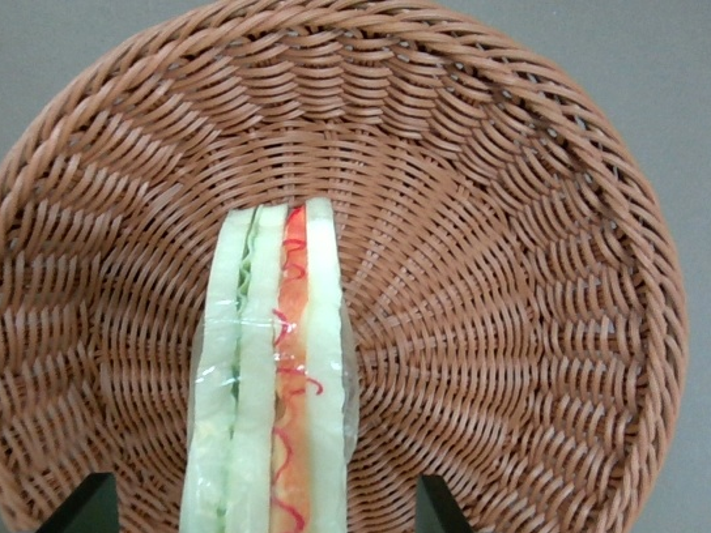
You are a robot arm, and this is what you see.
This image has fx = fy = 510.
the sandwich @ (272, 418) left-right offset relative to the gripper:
0.1 cm right.
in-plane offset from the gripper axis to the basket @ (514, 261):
10.9 cm right, then 6.7 cm up.
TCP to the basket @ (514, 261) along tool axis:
8.3 cm.
